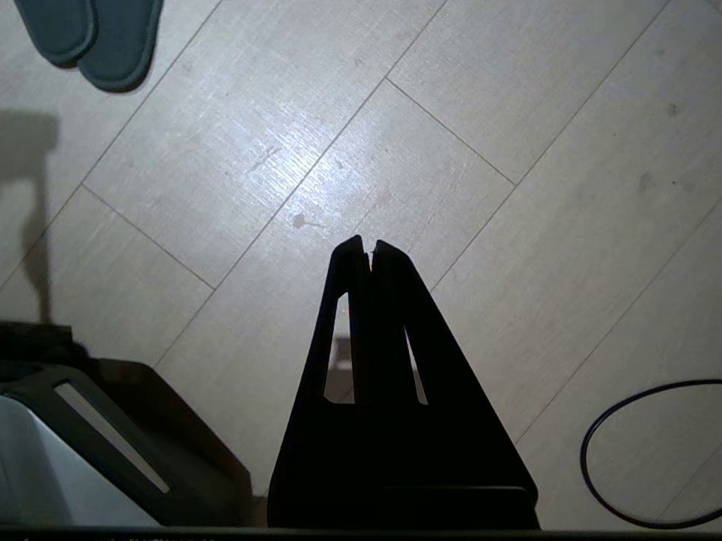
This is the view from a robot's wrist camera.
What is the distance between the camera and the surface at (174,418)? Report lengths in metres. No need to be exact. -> The depth is 0.57 metres.
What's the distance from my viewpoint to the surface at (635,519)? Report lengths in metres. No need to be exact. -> 0.62 metres or so.
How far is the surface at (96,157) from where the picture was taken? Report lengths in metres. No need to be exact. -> Around 0.54 metres.
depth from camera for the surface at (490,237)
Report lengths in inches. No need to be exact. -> That's 23 inches.
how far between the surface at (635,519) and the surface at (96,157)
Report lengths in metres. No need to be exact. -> Looks like 0.78 metres.
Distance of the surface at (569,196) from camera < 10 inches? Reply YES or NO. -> NO.
